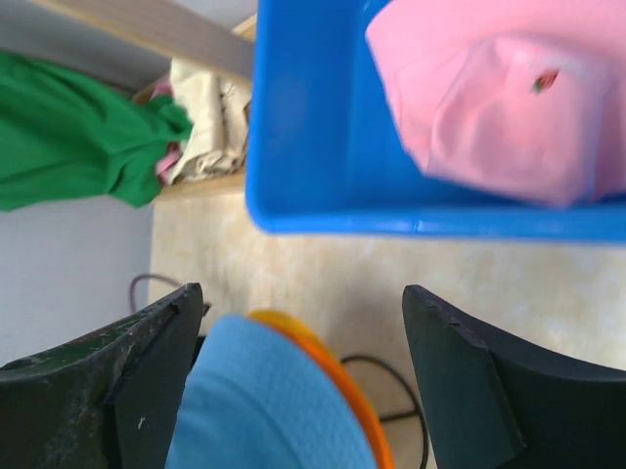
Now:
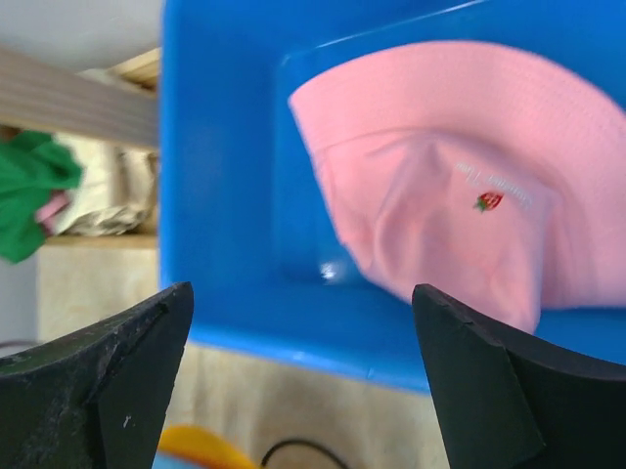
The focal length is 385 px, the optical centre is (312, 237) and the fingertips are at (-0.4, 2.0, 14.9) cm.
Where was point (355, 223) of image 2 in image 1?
[419, 131]
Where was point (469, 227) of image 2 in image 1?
[525, 110]
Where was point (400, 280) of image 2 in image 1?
[454, 163]
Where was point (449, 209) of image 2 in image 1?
[506, 99]
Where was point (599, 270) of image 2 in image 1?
out of view
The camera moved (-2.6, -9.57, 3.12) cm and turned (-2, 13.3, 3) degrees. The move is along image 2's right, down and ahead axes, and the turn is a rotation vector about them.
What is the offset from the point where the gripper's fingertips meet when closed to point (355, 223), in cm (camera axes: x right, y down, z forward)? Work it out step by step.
Same point in image 1: (419, 131)
Lens distortion: small
With the camera's turn undone = (419, 131) rotated by (2, -13.3, -3) degrees = (322, 117)
Disparity in y = 117 − 223 = -106 px
Pixels from centre = 117 − 237 = -120 px
Depth = (focal length × move down − pixels from centre × move ahead) ÷ disparity = (385 × (-9.57) − (-120) × 3.12) ÷ (-106) = (-3684.45 − (-374.4)) ÷ (-106) = -3310.05 ÷ (-106) = 31.2 cm
Right of the camera = (x − centre x) × depth ÷ focal length = (355 − 312) × 31.2 ÷ 385 = 3.5 cm
Down from the camera = (y − centre y) × depth ÷ focal length = (223 − 237) × 31.2 ÷ 385 = -1.1 cm
Offset = (right, down, depth) − fingertips = (3.5, -1.1, 31.2) − (-0.4, 2.0, 14.9) = (3.9, -3.1, 16.3) cm
Is that point where the fingertips would close? no
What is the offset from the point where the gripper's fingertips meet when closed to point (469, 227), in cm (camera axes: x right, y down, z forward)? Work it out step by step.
Same point in image 1: (525, 110)
Lens distortion: small
With the camera's turn undone = (525, 110) rotated by (2, -13.3, -3) degrees = (415, 99)
Disparity in y = 99 − 227 = -128 px
Pixels from centre = 99 − 237 = -138 px
Depth = (focal length × move down − pixels from centre × move ahead) ÷ disparity = (385 × (-9.57) − (-138) × 3.12) ÷ (-128) = (-3684.45 − (-430.56)) ÷ (-128) = -3253.89 ÷ (-128) = 25.4 cm
Right of the camera = (x − centre x) × depth ÷ focal length = (469 − 312) × 25.4 ÷ 385 = 10.4 cm
Down from the camera = (y − centre y) × depth ÷ focal length = (227 − 237) × 25.4 ÷ 385 = -0.7 cm
Offset = (right, down, depth) − fingertips = (10.4, -0.7, 25.4) − (-0.4, 2.0, 14.9) = (10.8, -2.7, 10.5) cm
Is that point where the fingertips would close? no
